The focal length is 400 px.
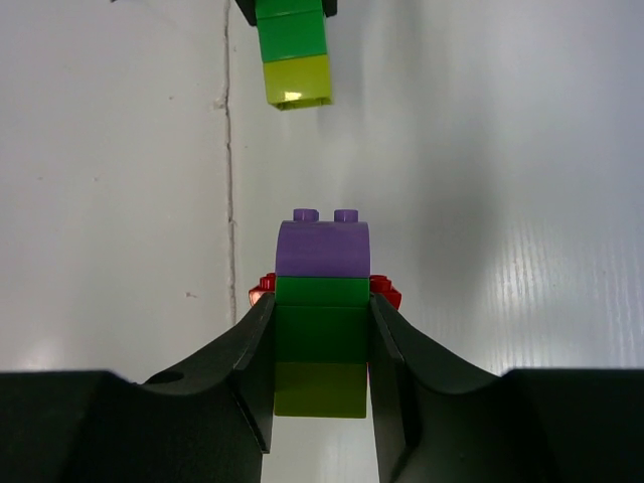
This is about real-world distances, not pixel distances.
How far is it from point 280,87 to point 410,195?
131 millimetres

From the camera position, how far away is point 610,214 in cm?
24.1

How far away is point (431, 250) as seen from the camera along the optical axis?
0.914ft

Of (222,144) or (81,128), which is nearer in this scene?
(222,144)

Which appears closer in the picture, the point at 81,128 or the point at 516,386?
the point at 516,386

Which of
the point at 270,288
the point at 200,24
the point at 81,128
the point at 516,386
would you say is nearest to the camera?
the point at 516,386

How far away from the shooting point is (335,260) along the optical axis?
132 millimetres

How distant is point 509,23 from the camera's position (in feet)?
0.860

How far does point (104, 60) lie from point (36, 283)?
0.240m

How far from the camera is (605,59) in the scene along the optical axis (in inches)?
9.56

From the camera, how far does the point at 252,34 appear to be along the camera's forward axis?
332 mm

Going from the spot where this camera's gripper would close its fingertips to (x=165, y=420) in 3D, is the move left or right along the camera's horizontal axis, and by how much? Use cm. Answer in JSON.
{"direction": "left", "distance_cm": 1.7}

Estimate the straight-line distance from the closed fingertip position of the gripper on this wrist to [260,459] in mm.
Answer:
63

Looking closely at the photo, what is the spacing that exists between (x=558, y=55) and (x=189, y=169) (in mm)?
292

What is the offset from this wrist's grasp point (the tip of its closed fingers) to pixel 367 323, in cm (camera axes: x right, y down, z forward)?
(1.5, 0.4, -1.8)

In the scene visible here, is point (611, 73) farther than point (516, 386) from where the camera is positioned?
Yes

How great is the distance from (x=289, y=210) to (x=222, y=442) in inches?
10.34

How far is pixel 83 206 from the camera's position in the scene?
0.391m

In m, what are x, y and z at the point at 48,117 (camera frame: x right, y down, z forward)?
(-0.294, -0.135, 0.410)

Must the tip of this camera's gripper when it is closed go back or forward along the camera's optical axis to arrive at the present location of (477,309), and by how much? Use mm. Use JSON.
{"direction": "forward", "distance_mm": 119}

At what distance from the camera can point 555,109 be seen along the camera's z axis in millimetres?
252

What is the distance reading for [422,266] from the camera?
0.281 metres

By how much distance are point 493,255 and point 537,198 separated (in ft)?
0.149

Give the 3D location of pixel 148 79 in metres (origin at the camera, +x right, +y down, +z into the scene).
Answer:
(-0.168, -0.155, 0.364)

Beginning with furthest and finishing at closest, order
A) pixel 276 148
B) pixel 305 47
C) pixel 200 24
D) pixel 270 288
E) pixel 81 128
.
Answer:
1. pixel 81 128
2. pixel 200 24
3. pixel 276 148
4. pixel 305 47
5. pixel 270 288

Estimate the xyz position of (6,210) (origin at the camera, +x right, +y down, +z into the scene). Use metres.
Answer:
(-0.356, -0.039, 0.432)

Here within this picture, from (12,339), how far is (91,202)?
0.185 metres
